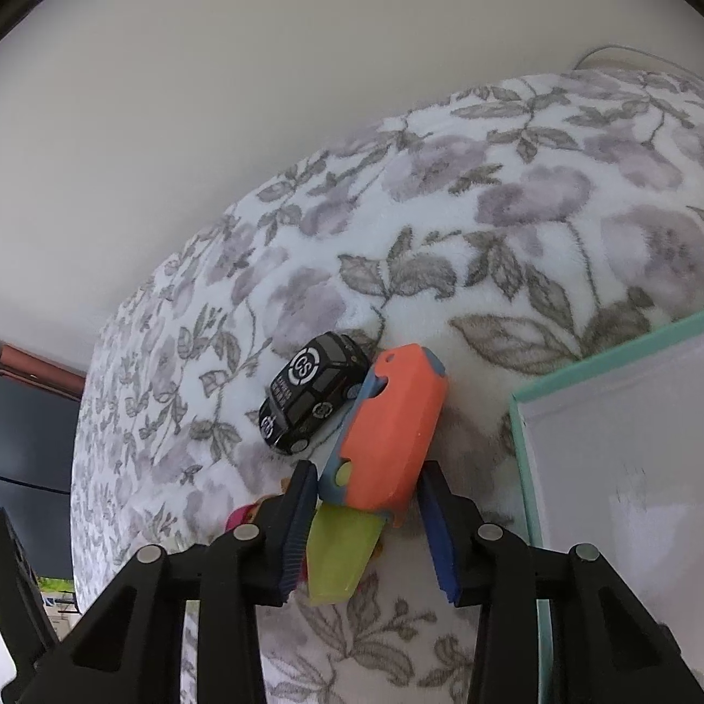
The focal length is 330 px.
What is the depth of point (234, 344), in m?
0.24
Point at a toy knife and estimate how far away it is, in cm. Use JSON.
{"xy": [390, 434], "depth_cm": 11.1}
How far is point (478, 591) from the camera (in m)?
0.06
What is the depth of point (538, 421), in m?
0.11
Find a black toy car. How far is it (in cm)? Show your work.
Pixel: (312, 398)
Edge pixels: (284, 367), (332, 414)
Apparent size = √((332 - 284)² + (414 - 367)²) = 67 px
Physical size ≈ 3.4 cm
Distance from the camera = focal length · physical size / apparent size = 330 · 3.4 / 67 = 16.7 cm
